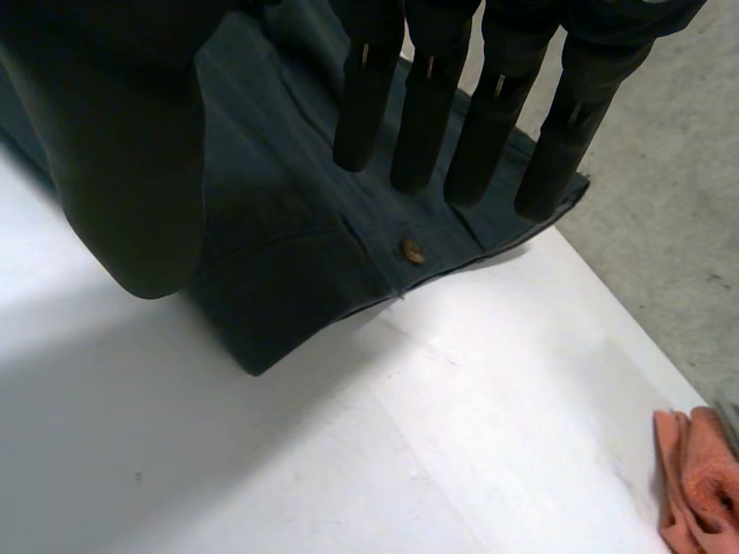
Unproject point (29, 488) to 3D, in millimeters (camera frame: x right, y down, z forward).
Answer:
(-79, 51, 106)

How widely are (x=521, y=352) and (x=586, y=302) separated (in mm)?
234

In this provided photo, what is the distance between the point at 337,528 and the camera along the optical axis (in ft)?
0.497

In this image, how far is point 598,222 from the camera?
2.064 feet

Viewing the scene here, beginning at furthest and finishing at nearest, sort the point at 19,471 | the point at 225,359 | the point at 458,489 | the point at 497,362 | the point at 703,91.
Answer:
1. the point at 703,91
2. the point at 497,362
3. the point at 458,489
4. the point at 225,359
5. the point at 19,471

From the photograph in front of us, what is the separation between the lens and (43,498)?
0.351ft

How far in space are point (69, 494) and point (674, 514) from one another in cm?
34.3

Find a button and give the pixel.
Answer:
(409, 249)

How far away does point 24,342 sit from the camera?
0.126 meters

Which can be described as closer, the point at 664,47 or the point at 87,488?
the point at 87,488

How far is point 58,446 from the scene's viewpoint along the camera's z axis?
0.378 ft

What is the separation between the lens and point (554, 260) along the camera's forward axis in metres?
0.533

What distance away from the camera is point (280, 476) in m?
0.149

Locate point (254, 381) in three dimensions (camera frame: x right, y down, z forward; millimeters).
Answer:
(-41, 40, 166)

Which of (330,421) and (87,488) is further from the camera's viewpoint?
(330,421)

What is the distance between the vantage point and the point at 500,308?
1.129ft

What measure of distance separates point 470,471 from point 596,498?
11.3cm

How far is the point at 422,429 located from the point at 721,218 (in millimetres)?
558
